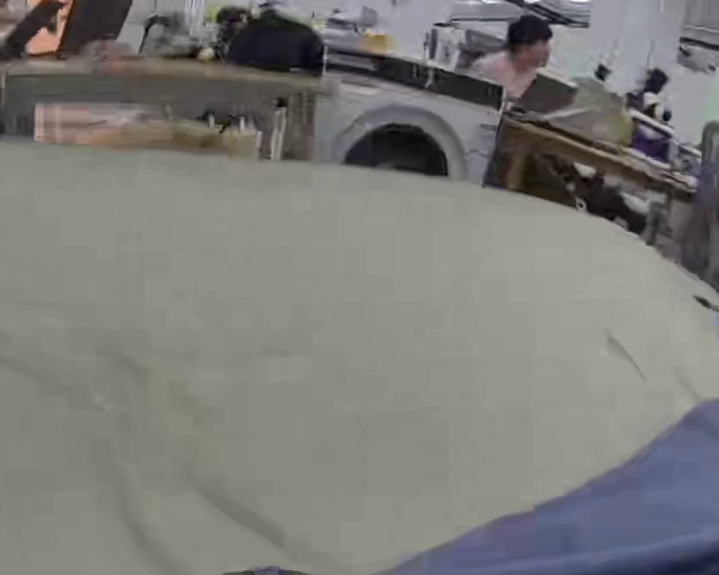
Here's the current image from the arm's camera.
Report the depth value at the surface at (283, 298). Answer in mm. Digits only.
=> 459
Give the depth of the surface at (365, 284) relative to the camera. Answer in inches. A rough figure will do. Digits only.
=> 21
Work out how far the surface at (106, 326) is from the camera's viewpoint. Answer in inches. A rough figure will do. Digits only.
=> 14
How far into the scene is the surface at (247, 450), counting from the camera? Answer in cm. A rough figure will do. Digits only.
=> 28
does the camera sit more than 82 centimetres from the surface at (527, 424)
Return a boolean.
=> False
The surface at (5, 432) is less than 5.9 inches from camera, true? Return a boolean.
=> False
